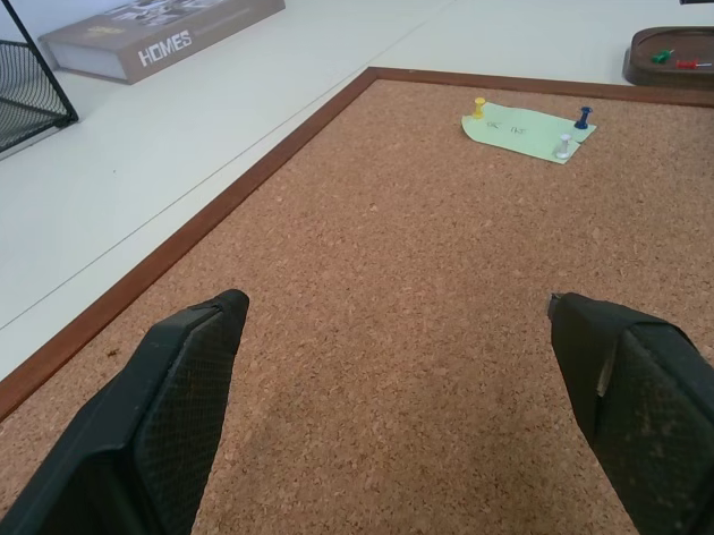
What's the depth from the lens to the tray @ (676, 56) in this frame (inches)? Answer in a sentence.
The tray @ (676, 56) lies at roughly 13.0 inches from the camera.
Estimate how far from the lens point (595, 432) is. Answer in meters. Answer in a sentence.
Relative to the camera, point (595, 432) sits at a depth of 0.081 meters.
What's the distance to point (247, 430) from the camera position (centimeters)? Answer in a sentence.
Point (247, 430) lies at roughly 15.9 centimeters from the camera.
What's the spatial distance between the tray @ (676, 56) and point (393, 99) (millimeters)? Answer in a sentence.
The Euclidean distance from the tray @ (676, 56) to point (393, 99) measures 213 millimeters.
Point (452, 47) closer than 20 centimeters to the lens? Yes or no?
no
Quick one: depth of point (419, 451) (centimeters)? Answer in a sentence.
From the lens, point (419, 451) is about 14.5 centimeters away.
